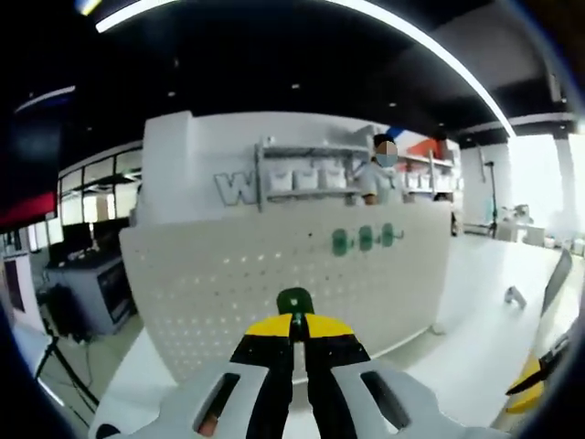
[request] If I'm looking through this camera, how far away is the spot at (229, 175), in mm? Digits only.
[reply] 2592
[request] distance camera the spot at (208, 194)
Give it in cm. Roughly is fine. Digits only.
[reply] 255
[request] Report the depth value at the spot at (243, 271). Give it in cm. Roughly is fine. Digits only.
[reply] 28
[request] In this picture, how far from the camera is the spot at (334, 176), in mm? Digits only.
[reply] 2328
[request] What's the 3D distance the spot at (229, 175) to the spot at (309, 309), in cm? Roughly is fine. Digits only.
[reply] 275
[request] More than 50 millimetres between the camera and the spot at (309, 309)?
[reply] Yes
